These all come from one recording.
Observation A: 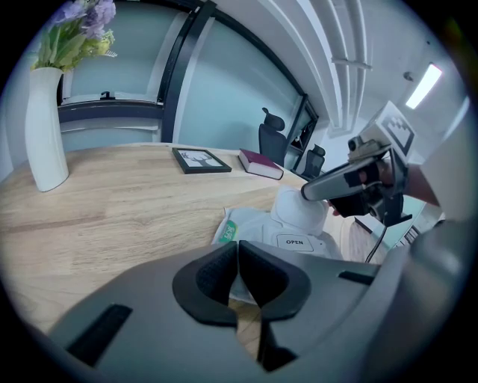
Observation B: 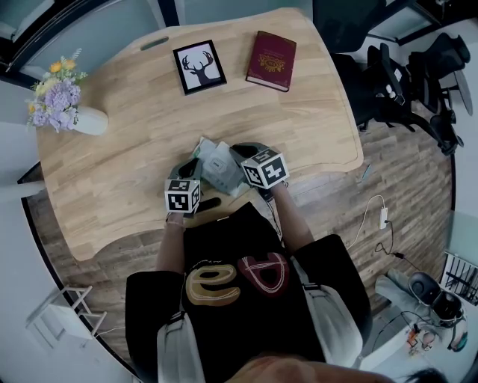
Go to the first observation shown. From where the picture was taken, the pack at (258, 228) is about 13.4 centimeters away.
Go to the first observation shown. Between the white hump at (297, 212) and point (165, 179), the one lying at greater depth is point (165, 179).
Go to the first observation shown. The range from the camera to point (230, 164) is 44.8 centimeters.
